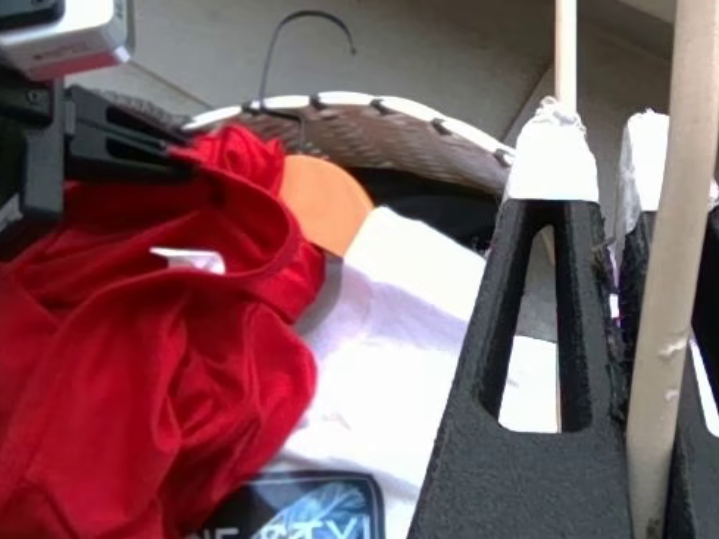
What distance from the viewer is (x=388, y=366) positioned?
1.558 ft

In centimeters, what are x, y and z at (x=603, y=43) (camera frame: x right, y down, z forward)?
(22.1, -20.5, 83.2)

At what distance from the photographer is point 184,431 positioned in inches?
17.07

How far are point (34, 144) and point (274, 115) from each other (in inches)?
6.93

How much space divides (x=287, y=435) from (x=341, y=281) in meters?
0.080

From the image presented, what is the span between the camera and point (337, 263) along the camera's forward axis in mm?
498

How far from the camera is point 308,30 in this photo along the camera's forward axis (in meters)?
0.949

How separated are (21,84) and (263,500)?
214 millimetres

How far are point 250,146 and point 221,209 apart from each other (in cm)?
4.3

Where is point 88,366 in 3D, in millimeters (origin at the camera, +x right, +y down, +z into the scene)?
(-108, 38, 423)

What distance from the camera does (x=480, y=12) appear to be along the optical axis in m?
0.882

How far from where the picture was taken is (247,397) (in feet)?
1.466

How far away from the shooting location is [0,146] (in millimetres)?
387

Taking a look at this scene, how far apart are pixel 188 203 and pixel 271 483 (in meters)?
0.136

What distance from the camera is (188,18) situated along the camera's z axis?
1004 millimetres

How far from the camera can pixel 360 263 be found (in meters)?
0.484

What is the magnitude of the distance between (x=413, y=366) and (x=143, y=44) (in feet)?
2.172

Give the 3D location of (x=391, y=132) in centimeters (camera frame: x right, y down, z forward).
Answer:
(1.9, -7.5, 52.0)
